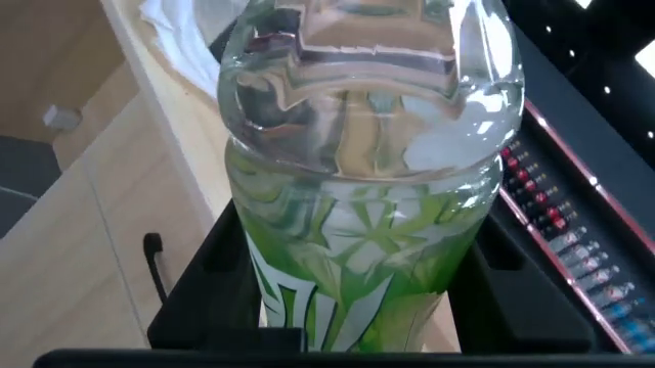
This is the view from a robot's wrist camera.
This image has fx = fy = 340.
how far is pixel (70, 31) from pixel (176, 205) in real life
Looks like 105cm.
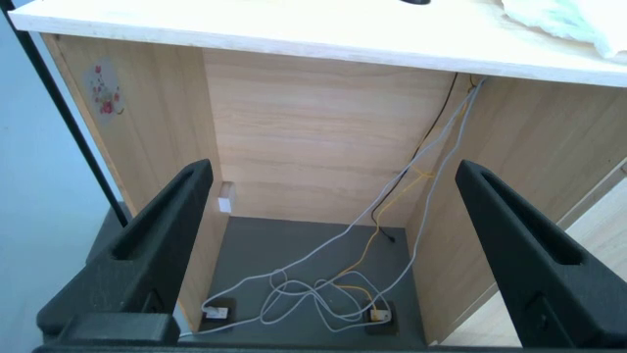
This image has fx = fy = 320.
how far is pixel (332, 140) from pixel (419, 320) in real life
Looks like 69cm.
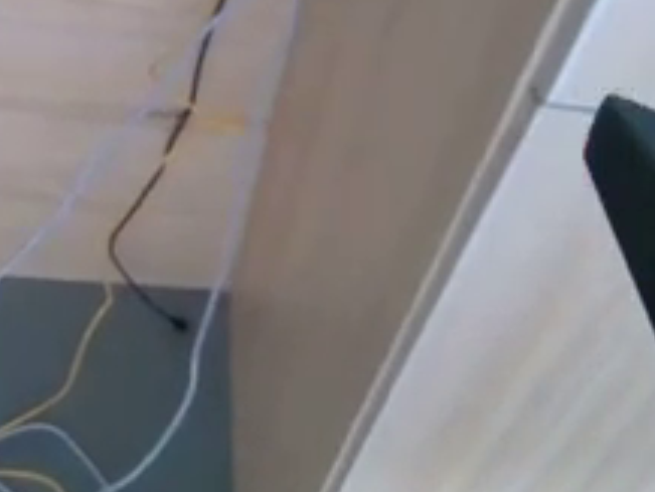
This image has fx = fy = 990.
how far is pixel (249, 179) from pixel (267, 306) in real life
Looks like 19cm.
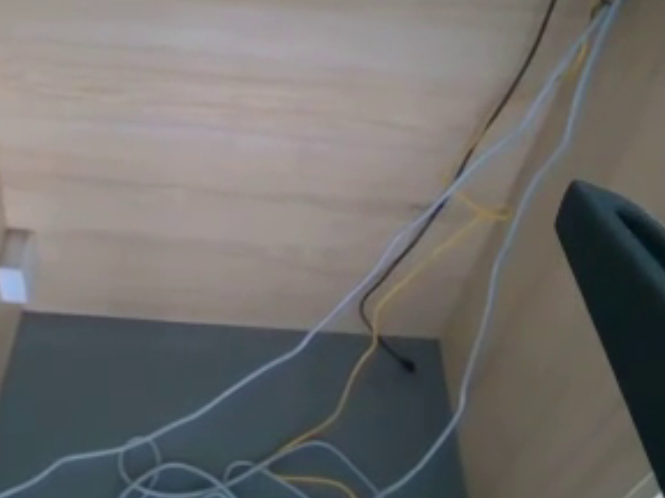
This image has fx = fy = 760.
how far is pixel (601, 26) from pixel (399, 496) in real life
Looks like 72cm.
